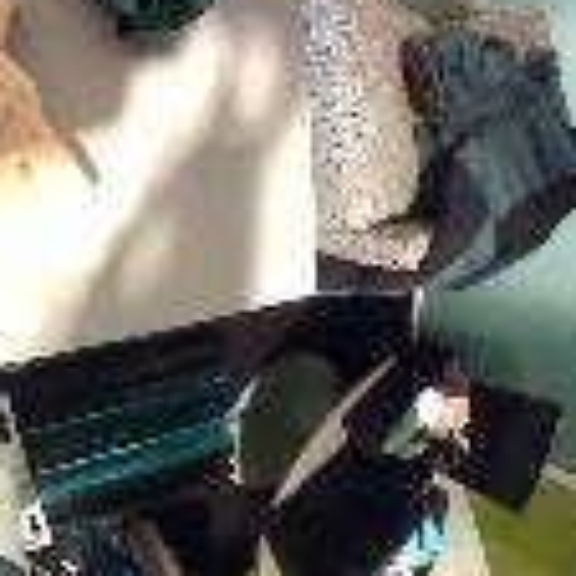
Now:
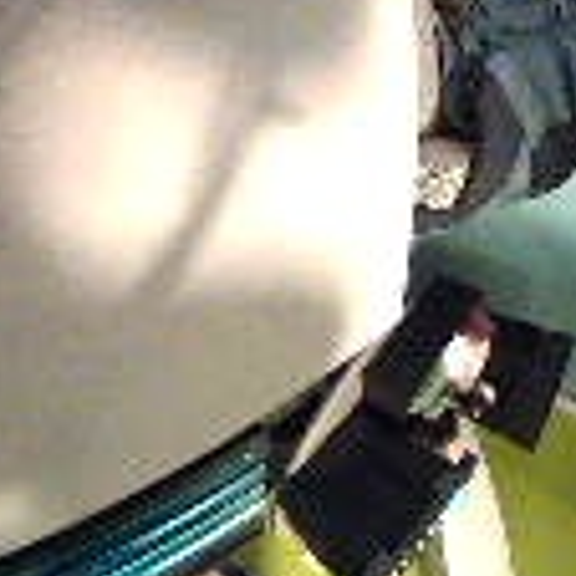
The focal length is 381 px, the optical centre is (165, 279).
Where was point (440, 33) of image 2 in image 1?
[420, 132]
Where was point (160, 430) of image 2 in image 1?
[166, 295]
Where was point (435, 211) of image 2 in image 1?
[398, 272]
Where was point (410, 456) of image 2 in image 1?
[386, 494]
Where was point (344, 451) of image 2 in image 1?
[326, 491]
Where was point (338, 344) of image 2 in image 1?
[263, 288]
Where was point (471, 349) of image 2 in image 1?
[446, 401]
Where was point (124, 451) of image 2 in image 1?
[149, 299]
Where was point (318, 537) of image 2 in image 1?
[297, 563]
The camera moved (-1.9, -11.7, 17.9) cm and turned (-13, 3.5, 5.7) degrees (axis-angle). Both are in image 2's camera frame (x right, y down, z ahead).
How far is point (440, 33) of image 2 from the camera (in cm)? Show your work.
In image 1: (420, 132)
Lens distortion: too large to triangulate
Depth by eye ≈ 64.4 cm
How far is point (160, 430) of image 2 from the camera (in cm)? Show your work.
In image 1: (166, 295)
Lens distortion: too large to triangulate
Depth by eye ≈ 14.0 cm
